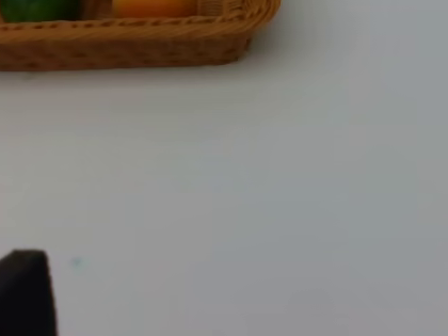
> Align with the tan basket at (111, 44): left or right? Tell me briefly.
I'm going with left.
